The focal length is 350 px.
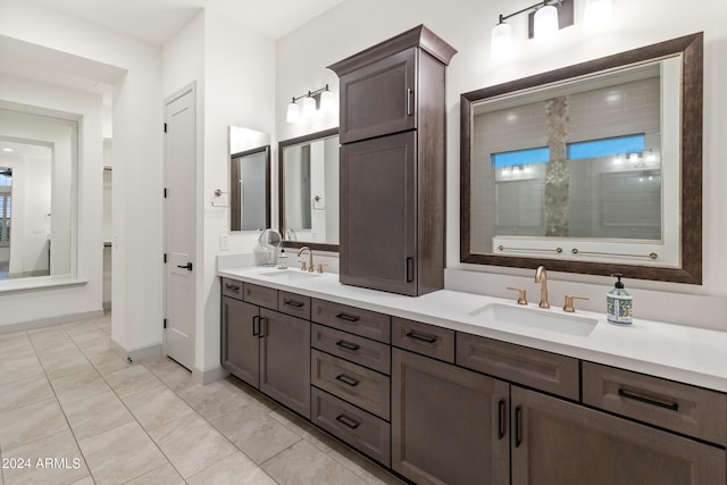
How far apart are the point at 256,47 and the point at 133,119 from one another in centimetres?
130

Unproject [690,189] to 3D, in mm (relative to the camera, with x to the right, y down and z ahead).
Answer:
(1304, -213, 1400)

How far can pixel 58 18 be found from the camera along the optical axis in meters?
2.77

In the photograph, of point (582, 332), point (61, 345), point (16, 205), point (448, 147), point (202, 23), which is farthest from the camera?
point (16, 205)

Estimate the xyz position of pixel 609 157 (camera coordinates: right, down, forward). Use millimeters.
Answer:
(1100, -381, 1569)

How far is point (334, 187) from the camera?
277cm

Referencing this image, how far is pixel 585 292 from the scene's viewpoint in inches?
63.8

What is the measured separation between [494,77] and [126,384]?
11.2 feet

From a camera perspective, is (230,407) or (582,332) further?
(230,407)

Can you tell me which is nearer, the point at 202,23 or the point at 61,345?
the point at 202,23

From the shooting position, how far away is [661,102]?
1459 mm

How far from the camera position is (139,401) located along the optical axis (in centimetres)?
252

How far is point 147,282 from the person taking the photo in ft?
10.9

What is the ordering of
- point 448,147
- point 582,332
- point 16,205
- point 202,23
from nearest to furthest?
point 582,332, point 448,147, point 202,23, point 16,205

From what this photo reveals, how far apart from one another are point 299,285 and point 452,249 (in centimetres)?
96

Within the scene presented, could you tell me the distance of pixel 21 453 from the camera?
194 centimetres

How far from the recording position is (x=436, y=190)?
2031 mm

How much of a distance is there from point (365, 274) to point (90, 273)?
14.0 feet

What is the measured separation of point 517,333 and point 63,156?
5.69 meters

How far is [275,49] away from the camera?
325cm

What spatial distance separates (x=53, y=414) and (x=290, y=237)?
6.59 ft

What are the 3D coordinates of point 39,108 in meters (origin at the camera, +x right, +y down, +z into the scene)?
(-3.72, -1.54, 4.03)

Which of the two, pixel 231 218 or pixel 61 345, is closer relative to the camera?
pixel 231 218
